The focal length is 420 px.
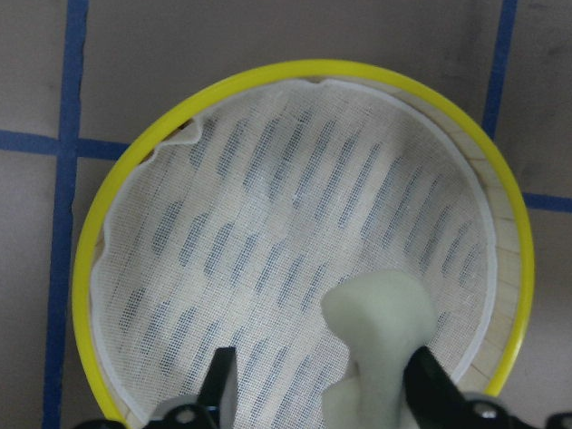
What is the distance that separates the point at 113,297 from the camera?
212 mm

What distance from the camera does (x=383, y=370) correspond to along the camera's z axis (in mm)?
146

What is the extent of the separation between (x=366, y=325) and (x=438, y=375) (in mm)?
28

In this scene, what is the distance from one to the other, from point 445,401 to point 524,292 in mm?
130

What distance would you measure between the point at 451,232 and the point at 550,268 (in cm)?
10.1

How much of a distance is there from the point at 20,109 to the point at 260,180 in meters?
0.130

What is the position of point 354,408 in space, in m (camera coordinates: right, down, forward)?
(0.026, 0.073, 0.158)

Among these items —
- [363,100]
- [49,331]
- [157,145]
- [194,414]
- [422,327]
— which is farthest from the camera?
[49,331]

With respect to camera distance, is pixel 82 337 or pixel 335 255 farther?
pixel 335 255

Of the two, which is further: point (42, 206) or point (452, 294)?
point (452, 294)

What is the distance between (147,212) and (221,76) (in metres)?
0.085

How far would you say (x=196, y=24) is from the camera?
227mm

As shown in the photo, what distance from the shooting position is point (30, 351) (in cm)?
23.7

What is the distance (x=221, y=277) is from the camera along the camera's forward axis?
23.0cm

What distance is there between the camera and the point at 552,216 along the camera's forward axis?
28.1cm

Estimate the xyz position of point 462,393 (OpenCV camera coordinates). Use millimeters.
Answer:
(54, 55, 128)

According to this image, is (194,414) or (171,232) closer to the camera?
(194,414)

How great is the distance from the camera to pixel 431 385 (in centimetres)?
13.0

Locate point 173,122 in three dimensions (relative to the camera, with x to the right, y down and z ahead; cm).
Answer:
(-4.9, -4.0, 18.2)

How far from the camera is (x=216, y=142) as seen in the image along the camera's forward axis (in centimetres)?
21.4

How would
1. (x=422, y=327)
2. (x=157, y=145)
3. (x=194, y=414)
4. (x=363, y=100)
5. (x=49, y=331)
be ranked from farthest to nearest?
(x=49, y=331), (x=363, y=100), (x=157, y=145), (x=422, y=327), (x=194, y=414)

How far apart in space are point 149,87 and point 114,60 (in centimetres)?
2.2

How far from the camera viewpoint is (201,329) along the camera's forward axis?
0.231 meters
